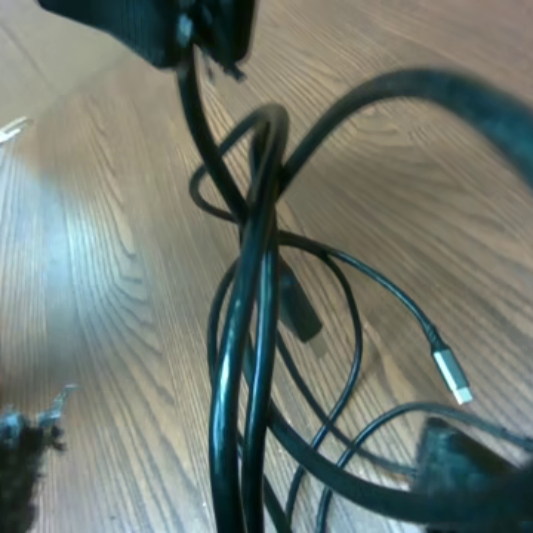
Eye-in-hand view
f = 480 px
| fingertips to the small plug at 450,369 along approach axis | 0.18 meters |
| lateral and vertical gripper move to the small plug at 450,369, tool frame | 0.14 meters to the right; 0.12 meters down |
